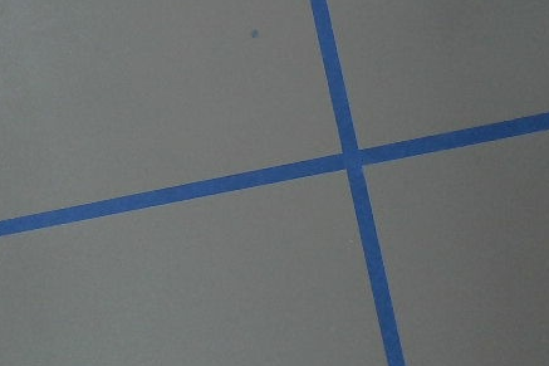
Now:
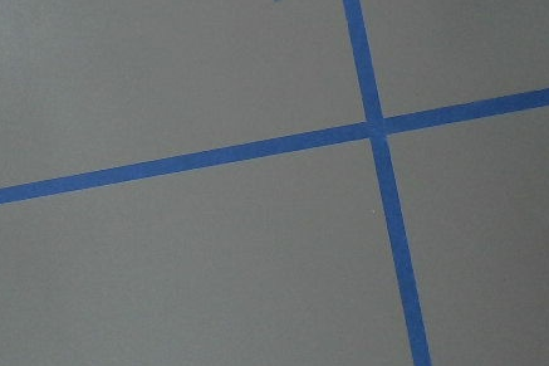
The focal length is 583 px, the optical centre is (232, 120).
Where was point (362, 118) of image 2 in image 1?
[339, 150]
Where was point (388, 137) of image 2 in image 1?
[364, 168]
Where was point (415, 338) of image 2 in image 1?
[394, 365]
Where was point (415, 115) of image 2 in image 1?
[389, 146]
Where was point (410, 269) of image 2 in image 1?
[388, 297]
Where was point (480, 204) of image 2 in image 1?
[454, 232]
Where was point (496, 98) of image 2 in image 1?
[468, 129]
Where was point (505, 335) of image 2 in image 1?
[482, 360]
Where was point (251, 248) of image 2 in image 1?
[234, 278]
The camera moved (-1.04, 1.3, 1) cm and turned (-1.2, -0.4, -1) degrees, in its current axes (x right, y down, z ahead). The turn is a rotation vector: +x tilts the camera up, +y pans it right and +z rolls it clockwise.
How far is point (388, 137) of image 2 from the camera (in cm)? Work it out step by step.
Same point in image 1: (364, 168)
Lens distortion: small
Corrected for the turn = (364, 168) rotated by (1.2, 0.4, 1) degrees = (367, 158)
Parallax in x = 367 - 388 = -21 px
Pixels from centre = 367 - 232 = 135 px
Depth = (focal length × move right - pixels from centre × move ahead) / parallax = (583 × (-1.04) - 135 × 1) / (-21) = (-606.32 - 135) / (-21) = -741.32 / (-21) = 35.3 cm
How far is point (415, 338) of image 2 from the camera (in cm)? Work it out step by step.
Same point in image 1: (394, 365)
Lens distortion: small
Corrected for the turn = (394, 365) rotated by (1.2, 0.4, 1) degrees = (393, 354)
Parallax in x = 393 - 415 = -22 px
Pixels from centre = 393 - 232 = 161 px
Depth = (focal length × move right - pixels from centre × move ahead) / parallax = (583 × (-1.04) - 161 × 1) / (-22) = (-606.32 - 161) / (-22) = -767.32 / (-22) = 34.9 cm
